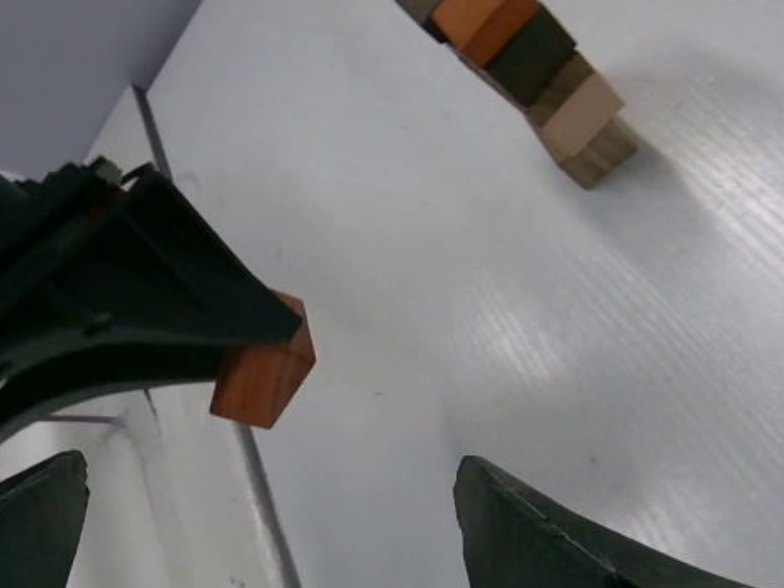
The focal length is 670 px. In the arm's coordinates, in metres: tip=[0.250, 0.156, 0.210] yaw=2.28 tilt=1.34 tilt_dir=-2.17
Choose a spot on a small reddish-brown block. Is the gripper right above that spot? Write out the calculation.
Small reddish-brown block: at (258, 381)
Spot straight below the gripper: (640, 541)
Error right in the image ≈ -0.085 m
Error up in the image ≈ 0.060 m
Image right, in the arm's axes = (cos(yaw), sin(yaw)) = (cos(2.28), sin(2.28)) = (-0.651, 0.759)
Image up, in the arm's axes = (-sin(yaw), cos(yaw)) = (-0.759, -0.651)
Move = error right · image right + error up · image up = -0.085 · (-0.651, 0.759) + 0.060 · (-0.759, -0.651) = (0.010, -0.104) m
New position = tip + move = (0.250, 0.156) + (0.010, -0.104) = (0.260, 0.052) m
Length of the move = √(0.010² + (-0.104)²) = 0.104 m
Lined up (within 0.02 m)? 0.104 ≥ 0.02, so no
